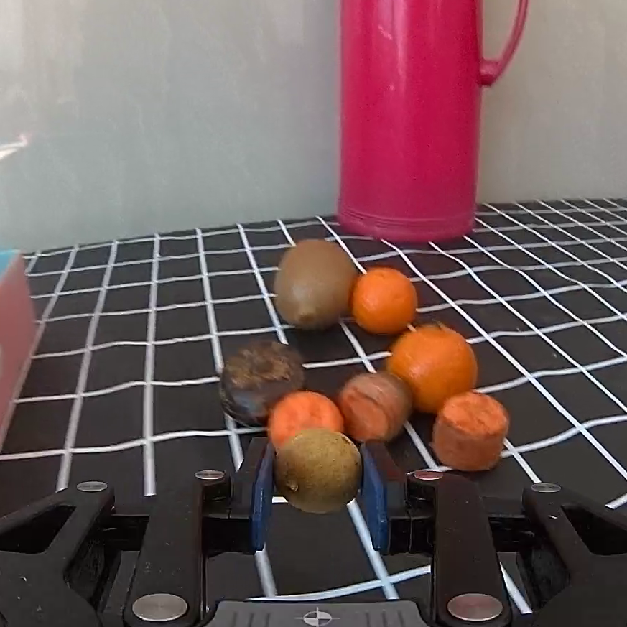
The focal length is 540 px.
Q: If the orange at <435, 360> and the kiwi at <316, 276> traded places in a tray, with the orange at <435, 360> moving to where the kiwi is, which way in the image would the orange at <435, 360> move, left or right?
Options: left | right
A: left
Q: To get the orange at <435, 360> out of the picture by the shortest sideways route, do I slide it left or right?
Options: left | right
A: right
